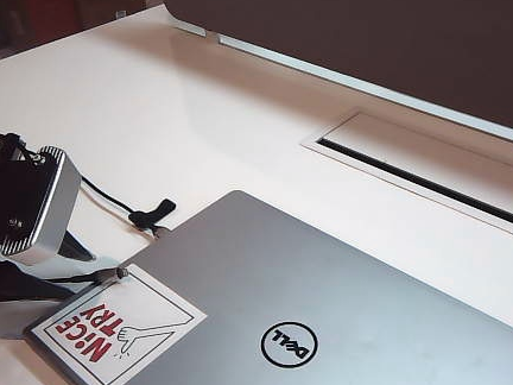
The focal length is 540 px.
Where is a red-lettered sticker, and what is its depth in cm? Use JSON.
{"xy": [116, 329], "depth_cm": 39.5}
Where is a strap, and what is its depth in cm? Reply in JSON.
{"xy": [143, 216], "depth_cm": 51.0}
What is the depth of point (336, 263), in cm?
44.6
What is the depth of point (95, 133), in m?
0.651
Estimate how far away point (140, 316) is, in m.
0.405
